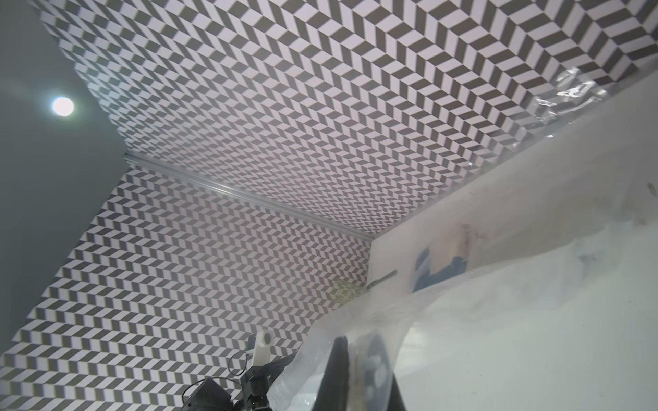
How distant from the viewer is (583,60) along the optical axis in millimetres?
346

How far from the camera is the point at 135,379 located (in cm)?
59.5

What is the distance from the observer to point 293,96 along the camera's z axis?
18.43 inches

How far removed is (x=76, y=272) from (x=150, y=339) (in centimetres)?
25.2

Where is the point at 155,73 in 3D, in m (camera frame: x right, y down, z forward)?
(-0.369, -0.260, 0.468)

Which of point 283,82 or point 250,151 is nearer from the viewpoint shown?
point 283,82

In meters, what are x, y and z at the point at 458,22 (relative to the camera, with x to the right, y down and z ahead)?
(0.178, -0.255, 0.335)

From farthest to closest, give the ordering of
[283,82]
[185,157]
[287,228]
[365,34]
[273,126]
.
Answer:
[287,228] > [185,157] > [273,126] > [283,82] > [365,34]

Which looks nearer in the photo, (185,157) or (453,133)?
(453,133)

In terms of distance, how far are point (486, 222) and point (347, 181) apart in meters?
0.374

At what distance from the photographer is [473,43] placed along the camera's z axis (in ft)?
1.165

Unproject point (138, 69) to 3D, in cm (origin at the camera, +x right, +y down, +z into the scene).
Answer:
(-40.4, -26.7, 46.9)

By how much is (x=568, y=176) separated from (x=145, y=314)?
100.1 centimetres

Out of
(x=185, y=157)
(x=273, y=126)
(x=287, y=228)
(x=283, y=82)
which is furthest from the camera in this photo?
(x=287, y=228)

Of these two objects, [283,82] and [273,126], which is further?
[273,126]

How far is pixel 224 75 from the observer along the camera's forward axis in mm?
451

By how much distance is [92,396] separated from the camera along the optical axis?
0.556 meters

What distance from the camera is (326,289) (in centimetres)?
86.0

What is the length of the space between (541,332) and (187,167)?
94.2 cm

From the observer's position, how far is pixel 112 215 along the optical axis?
2.188ft

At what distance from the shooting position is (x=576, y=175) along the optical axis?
1.185ft

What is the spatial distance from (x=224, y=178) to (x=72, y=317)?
0.498 metres

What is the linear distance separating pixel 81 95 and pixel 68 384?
0.628 meters
